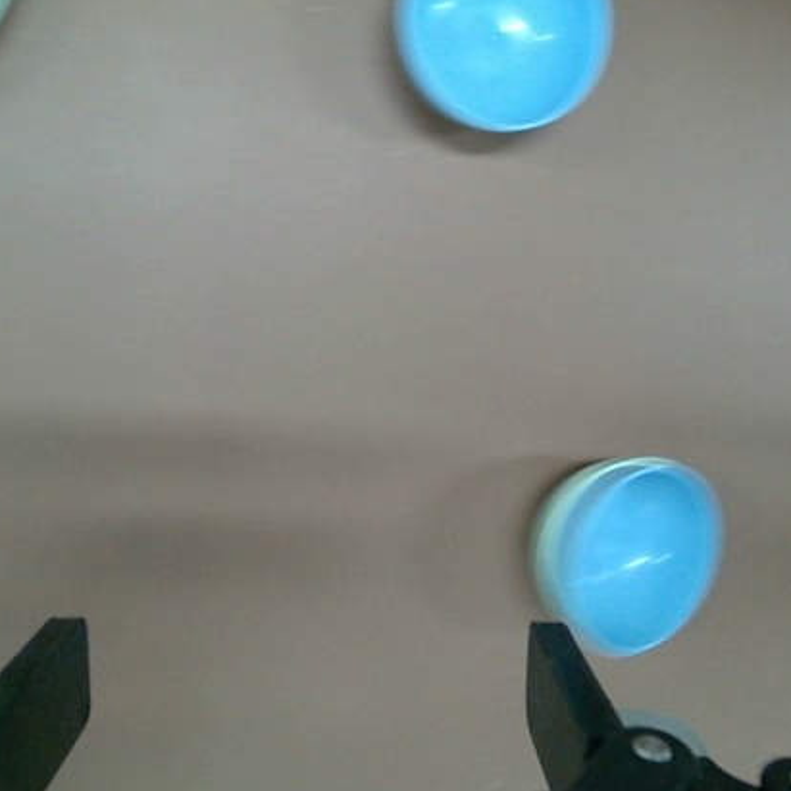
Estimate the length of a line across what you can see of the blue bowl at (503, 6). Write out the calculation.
Physical size: about 14.6 cm
Edge pixels: (395, 19), (611, 19)
Apparent size = 611 - 395 = 216 px
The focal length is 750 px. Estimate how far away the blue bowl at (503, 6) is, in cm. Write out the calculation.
Distance = focal length * physical size / apparent size = 750 * 14.6 / 216 = 50.7 cm
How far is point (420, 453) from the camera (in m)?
0.538
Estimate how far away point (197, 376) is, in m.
0.496
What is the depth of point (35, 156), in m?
0.459
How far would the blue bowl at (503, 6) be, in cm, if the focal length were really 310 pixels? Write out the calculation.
Distance = focal length * physical size / apparent size = 310 * 14.6 / 216 = 21.0 cm
